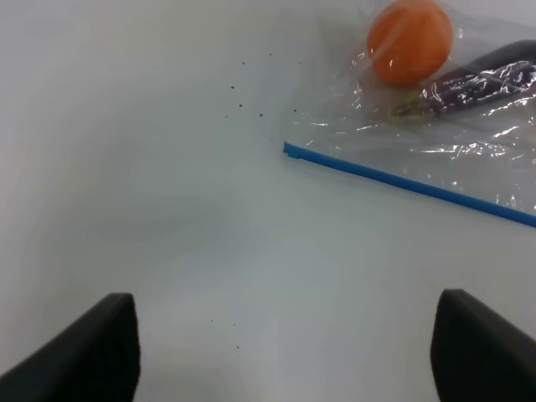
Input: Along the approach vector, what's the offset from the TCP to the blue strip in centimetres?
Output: 28.6
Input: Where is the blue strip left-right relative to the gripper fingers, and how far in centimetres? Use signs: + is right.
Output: 1.8
